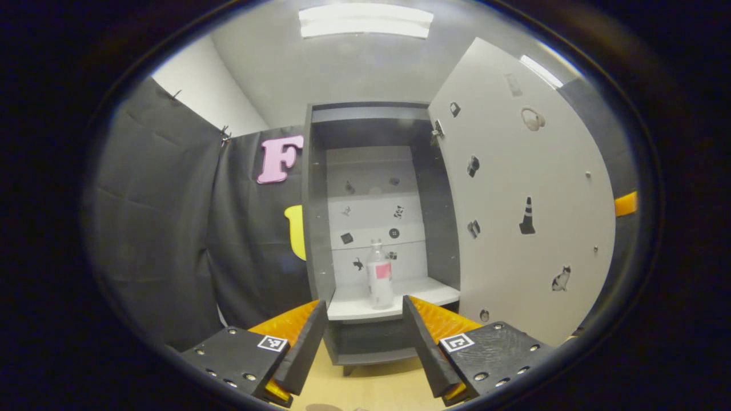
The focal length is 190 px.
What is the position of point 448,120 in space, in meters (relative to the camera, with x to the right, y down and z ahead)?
(0.226, -0.264, 0.403)

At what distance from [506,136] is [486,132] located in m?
0.06

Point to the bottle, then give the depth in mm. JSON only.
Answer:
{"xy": [379, 275], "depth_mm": 409}

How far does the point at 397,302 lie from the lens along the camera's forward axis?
1.468 feet

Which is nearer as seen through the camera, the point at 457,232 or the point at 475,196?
the point at 475,196

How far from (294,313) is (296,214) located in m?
0.84

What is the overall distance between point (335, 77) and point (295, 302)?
2.77m

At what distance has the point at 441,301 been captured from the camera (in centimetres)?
40.0

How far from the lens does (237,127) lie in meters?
1.75

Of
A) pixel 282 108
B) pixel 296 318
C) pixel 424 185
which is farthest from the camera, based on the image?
pixel 282 108

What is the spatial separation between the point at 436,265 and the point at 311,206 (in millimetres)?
495

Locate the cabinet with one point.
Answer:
[317,228]

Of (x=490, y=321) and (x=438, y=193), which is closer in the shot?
(x=490, y=321)

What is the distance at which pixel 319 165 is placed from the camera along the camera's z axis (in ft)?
1.90

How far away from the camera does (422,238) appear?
705 mm

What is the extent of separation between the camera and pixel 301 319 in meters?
0.11

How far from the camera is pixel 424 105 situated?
0.51 m

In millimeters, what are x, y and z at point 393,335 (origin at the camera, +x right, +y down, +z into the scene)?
(107, 537, 510)

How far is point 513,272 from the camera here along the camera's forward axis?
8.86 inches
